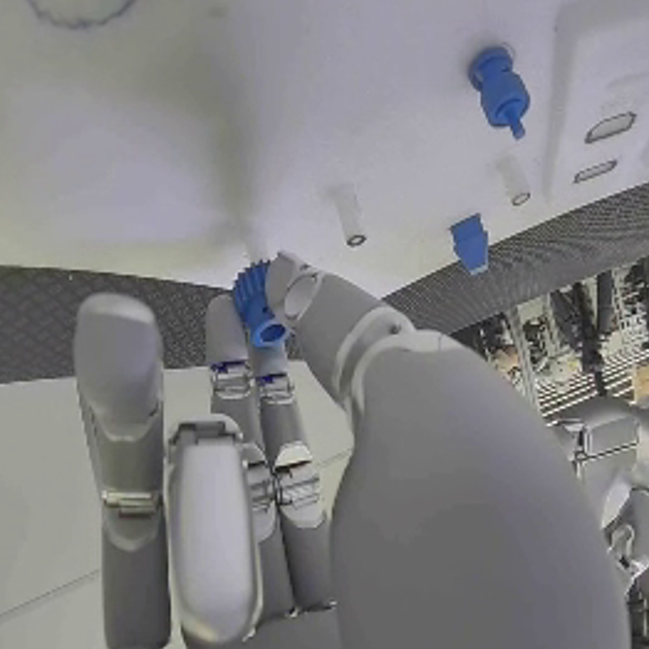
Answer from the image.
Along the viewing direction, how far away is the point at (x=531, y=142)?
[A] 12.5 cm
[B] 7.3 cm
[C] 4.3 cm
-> A
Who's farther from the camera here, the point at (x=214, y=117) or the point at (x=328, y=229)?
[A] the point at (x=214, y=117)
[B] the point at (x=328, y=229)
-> B
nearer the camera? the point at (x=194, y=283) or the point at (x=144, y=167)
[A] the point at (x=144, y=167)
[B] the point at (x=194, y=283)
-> A
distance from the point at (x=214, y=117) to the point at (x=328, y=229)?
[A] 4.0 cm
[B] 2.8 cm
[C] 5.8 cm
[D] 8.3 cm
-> D
